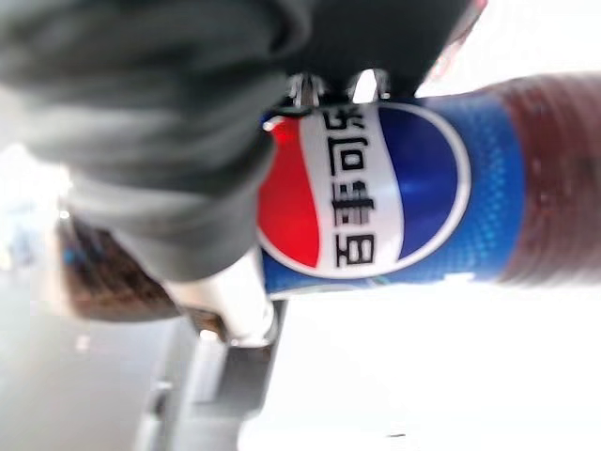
Question: Camera distance of the surface at (333, 63) (cm)? No need to be exact.
Answer: 7

Question: In terms of distance from the camera, does the surface at (437, 232) exceed the surface at (41, 384)?
Answer: No

Question: please estimate depth for the surface at (583, 130)
Use cm. No need to be exact.
Answer: 7

